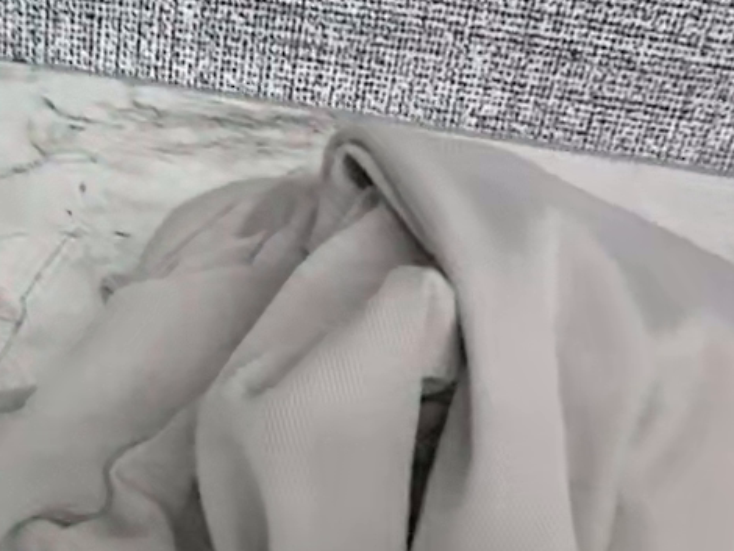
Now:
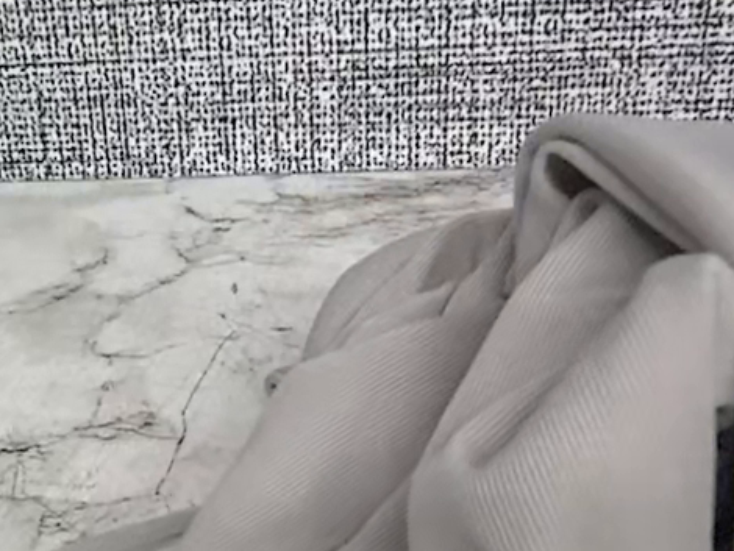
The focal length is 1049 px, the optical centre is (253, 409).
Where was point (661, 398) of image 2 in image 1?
[384, 369]
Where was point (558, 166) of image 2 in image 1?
[351, 163]
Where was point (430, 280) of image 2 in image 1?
[247, 227]
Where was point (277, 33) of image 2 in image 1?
out of view
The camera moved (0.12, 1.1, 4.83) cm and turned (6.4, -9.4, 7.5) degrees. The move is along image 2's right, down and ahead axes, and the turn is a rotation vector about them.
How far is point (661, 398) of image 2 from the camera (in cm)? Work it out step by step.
Same point in image 1: (384, 369)
Lens distortion: small
With the camera's turn undone = (384, 369) rotated by (-6.4, 9.4, -7.5) degrees = (565, 458)
Parallax in x = 565 - 661 = -96 px
Pixels from centre = 565 - 253 = 312 px
Depth = (focal length × move right - pixels from centre × move ahead) / parallax = (1049 × 0.12 - 312 × 4.83) / (-96) = (125.88 - 1506.96) / (-96) = -1381.08 / (-96) = 14.4 cm
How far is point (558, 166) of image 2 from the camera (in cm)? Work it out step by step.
Same point in image 1: (351, 163)
Lens distortion: small, but non-square pixels can throw off triangulation
Depth by eye ≈ 20.0 cm
